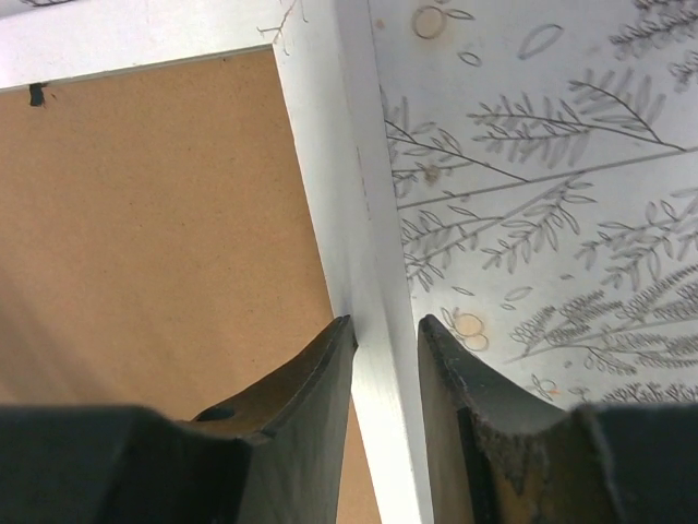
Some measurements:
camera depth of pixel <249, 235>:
15.7 cm.
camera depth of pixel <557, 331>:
15.3 cm.
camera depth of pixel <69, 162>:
16.4 cm.
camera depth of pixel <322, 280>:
15.7 cm.
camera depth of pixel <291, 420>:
7.0 cm.
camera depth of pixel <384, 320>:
15.8 cm.
